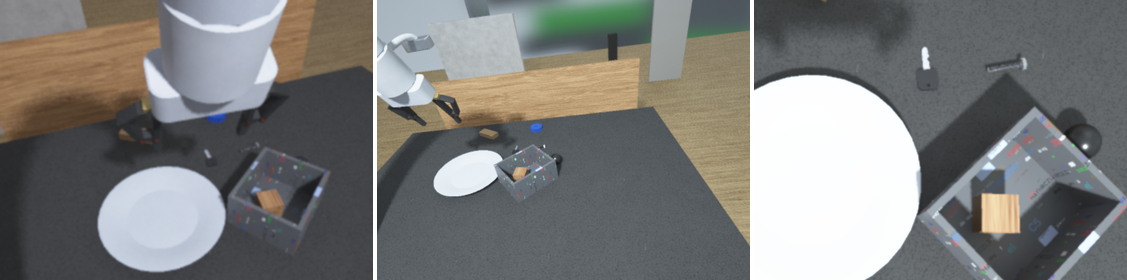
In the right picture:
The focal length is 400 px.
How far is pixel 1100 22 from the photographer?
518 mm

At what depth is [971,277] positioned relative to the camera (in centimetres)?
41.3

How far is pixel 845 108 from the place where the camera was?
0.42 m

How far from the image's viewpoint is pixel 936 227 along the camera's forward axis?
374 millimetres

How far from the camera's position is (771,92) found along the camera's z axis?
406 mm

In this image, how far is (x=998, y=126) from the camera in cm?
46.1

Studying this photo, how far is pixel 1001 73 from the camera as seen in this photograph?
0.48 m

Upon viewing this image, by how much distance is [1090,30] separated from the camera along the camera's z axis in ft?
1.68

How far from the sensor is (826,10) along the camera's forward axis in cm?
45.9
